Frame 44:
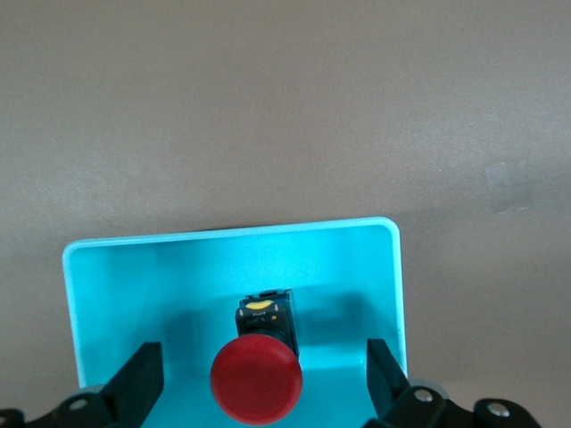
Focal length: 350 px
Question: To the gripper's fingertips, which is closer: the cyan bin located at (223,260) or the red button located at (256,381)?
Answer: red button

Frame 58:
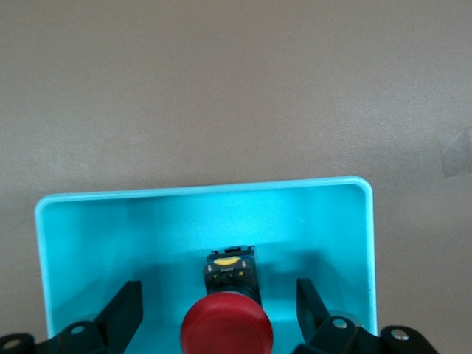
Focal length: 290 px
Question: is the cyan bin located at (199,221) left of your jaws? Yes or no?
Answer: Yes.

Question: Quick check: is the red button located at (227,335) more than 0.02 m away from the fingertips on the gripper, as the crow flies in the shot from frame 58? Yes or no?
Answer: Yes.

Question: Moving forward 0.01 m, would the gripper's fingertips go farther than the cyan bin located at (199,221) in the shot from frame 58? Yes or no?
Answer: No.

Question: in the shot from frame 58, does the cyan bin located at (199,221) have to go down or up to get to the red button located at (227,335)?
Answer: down

